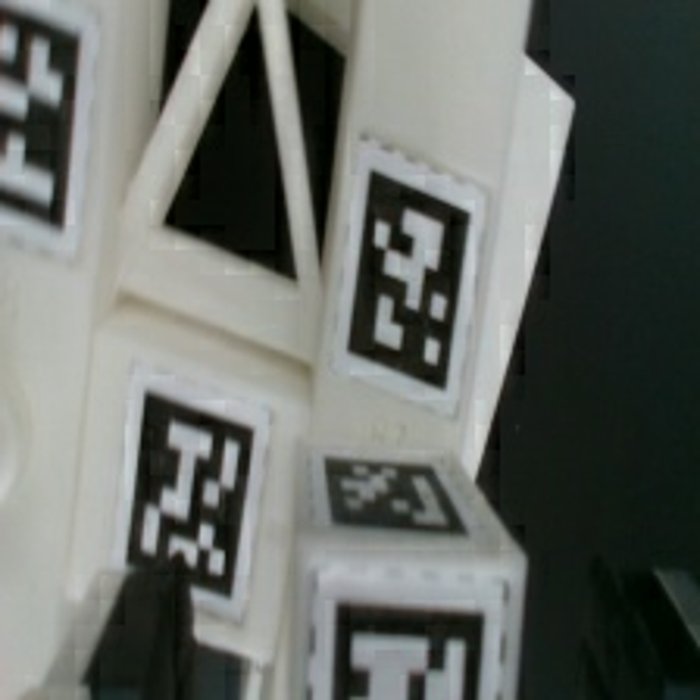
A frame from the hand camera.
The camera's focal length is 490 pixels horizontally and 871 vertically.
(1) Check if point <642, 167> is closer to camera than point <139, 398>. (yes/no)
Solution: No.
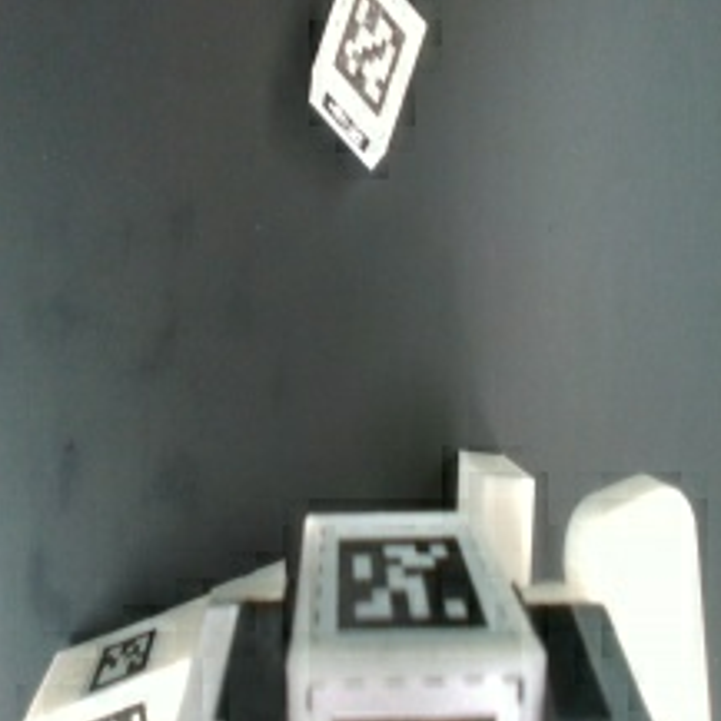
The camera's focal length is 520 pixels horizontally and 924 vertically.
(2) Check if point <596, 589> is closer to camera than point <350, 161>. (yes/no)
Solution: Yes.
